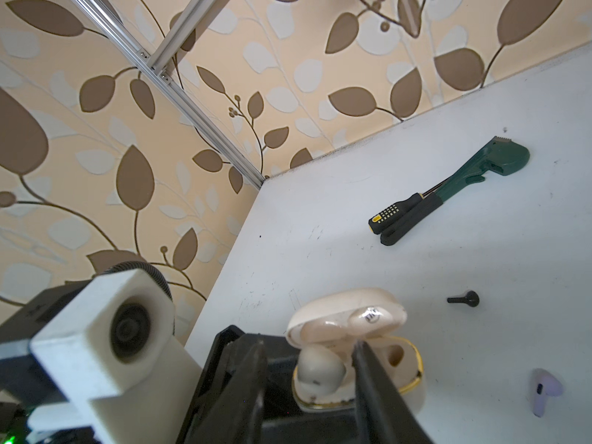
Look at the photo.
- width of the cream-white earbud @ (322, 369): 1.9 cm
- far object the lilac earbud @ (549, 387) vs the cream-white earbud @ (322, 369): the lilac earbud
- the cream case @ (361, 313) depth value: 10.7 cm
